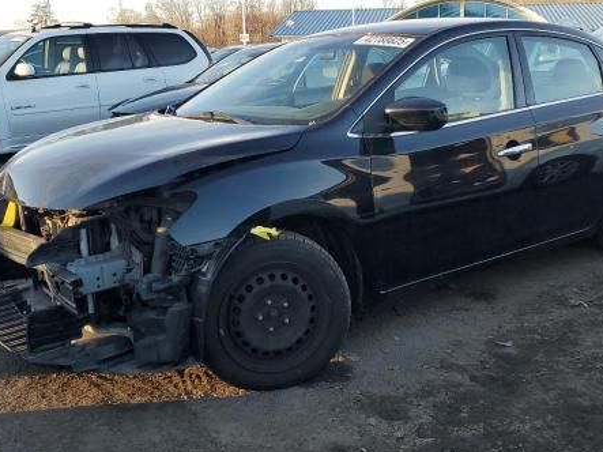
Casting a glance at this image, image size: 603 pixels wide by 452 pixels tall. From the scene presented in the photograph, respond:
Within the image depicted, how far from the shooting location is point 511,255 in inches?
170

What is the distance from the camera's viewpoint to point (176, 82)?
10.3 metres

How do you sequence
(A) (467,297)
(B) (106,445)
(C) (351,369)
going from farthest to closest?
(A) (467,297) → (C) (351,369) → (B) (106,445)

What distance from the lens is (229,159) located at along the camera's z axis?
10.6 feet

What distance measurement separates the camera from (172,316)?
3.06m

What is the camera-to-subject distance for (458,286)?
4.71 meters

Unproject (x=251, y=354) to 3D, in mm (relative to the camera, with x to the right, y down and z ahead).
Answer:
(-232, 594, 3308)

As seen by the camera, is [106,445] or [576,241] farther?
[576,241]

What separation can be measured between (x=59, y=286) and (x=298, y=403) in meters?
1.22

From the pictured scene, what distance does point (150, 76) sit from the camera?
10188 millimetres

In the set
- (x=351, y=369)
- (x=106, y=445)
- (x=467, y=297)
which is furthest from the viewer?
(x=467, y=297)

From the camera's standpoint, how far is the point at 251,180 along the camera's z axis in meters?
3.22

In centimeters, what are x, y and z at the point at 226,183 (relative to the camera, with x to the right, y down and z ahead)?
(-33, -19, 317)

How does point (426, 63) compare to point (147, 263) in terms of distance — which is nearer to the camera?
point (147, 263)

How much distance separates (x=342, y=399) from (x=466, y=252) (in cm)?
124

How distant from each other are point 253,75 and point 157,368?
7.18ft

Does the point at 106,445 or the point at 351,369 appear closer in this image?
the point at 106,445

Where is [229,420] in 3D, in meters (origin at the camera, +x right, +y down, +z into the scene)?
(-0.31, 0.85, 3.15)

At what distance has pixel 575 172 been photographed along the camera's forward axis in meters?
4.51

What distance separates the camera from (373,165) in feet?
11.7

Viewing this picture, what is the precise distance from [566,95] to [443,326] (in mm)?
1741

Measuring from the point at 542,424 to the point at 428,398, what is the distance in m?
0.52

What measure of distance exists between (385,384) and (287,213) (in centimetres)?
96
